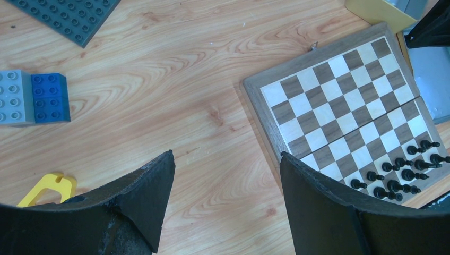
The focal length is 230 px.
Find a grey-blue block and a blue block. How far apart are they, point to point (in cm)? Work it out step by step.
Grey-blue block: at (16, 90), depth ≈ 26.9 cm
Blue block: at (52, 108), depth ≈ 29.4 cm
Difference in the image plane ≈ 3.0 cm
Depth difference = 29.4 - 26.9 = 2.5 cm
Straight-line distance = √(difference in the image plane² + depth difference²) = √(3.0² + 2.5²) = 3.9 cm
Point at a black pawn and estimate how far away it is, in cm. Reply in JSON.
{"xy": [372, 176], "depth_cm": 36.2}
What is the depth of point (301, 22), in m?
0.394
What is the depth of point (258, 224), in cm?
35.0
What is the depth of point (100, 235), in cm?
6.3
